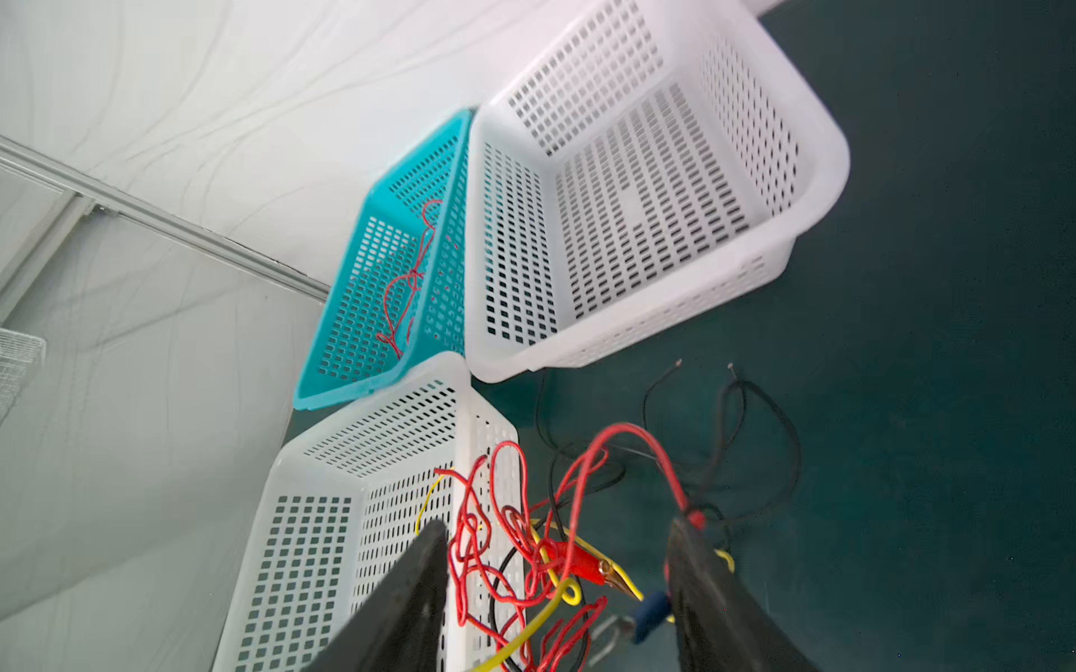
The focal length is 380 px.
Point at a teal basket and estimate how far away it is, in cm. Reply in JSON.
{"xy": [353, 365], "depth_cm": 53.2}
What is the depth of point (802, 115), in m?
0.193
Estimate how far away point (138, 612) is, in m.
0.572
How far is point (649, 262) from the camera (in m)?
0.343
